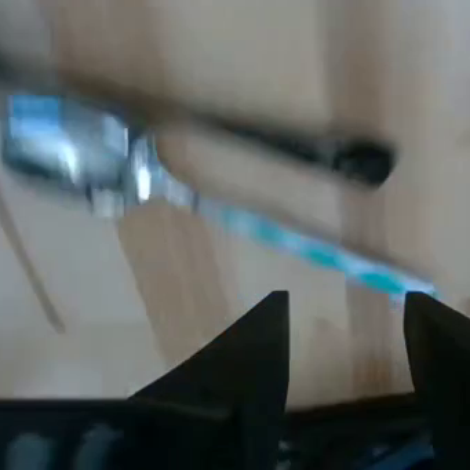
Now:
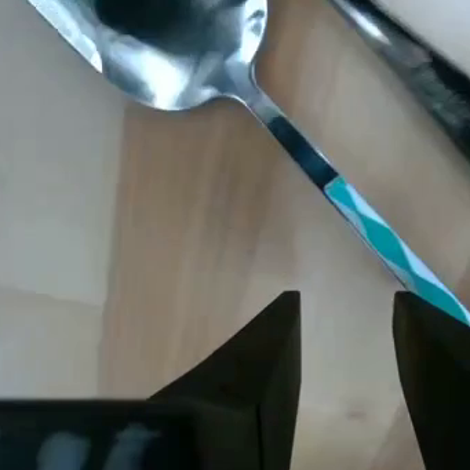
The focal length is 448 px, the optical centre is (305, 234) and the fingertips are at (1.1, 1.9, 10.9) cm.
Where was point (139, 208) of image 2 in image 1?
[144, 265]
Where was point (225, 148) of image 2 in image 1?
[173, 219]
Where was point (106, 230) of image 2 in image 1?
[132, 281]
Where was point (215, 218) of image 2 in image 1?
[186, 255]
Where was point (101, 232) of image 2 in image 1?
[130, 282]
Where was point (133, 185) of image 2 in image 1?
[135, 255]
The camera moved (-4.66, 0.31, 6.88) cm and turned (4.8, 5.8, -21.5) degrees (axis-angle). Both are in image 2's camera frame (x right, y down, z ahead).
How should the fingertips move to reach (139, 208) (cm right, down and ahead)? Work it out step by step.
Match in image 1: (144, 265)
Lens distortion: small
Without the rotation = (144, 265) rotated by (-4.8, -5.8, 21.5) degrees = (84, 231)
Disparity in x = 84 - 139 = -55 px
Pixels from centre = 84 - 305 = -221 px
Depth = (focal length · move right - pixels from centre · move ahead) / disparity = (448 · (-4.66) - (-221) · 6.88) / (-55) = (-2087.68 - (-1520.48)) / (-55) = -567.2 / (-55) = 10.3 cm
Right of the camera = (x - centre x) · depth / focal length = (139 - 305) · 10.3 / 448 = -3.8 cm
Down from the camera = (y - centre y) · depth / focal length = (208 - 234) · 10.3 / 448 = -0.6 cm
Offset = (right, down, depth) - fingertips = (-3.8, -0.6, 10.3) - (1.1, 1.9, 10.9) = (-4.9, -2.5, -0.6) cm
Would closing now pinch that exact spot? no
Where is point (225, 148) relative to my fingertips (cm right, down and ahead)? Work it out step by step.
Match in image 1: (173, 219)
Lens distortion: small
Without the rotation = (173, 219) rotated by (-4.8, -5.8, 21.5) degrees = (132, 198)
Disparity in x = 132 - 225 = -93 px
Pixels from centre = 132 - 305 = -173 px
Depth = (focal length · move right - pixels from centre · move ahead) / disparity = (448 · (-4.66) - (-173) · 6.88) / (-93) = (-2087.68 - (-1190.24)) / (-93) = -897.44 / (-93) = 9.6 cm
Right of the camera = (x - centre x) · depth / focal length = (225 - 305) · 9.6 / 448 = -1.7 cm
Down from the camera = (y - centre y) · depth / focal length = (148 - 234) · 9.6 / 448 = -1.8 cm
Offset = (right, down, depth) - fingertips = (-1.7, -1.8, 9.6) - (1.1, 1.9, 10.9) = (-2.8, -3.7, -1.3) cm
Would closing now pinch that exact spot? no
